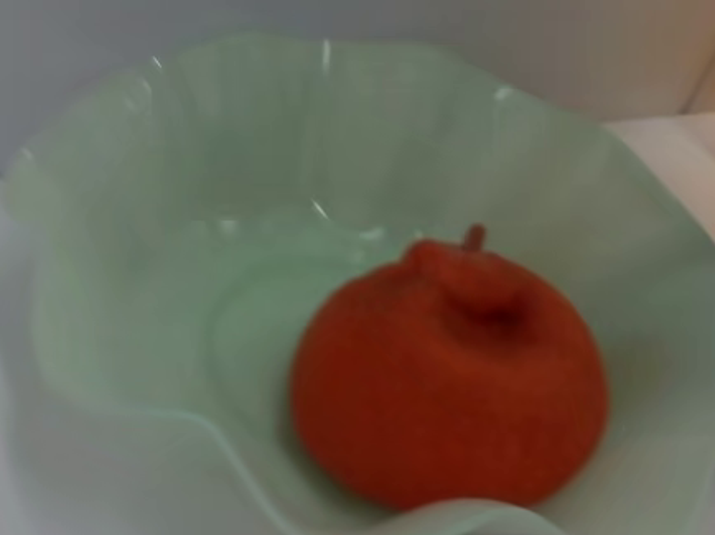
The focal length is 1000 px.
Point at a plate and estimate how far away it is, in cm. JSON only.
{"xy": [140, 152], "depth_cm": 33.4}
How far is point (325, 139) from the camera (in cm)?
36.5
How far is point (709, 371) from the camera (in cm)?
29.0
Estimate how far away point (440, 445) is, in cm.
26.2
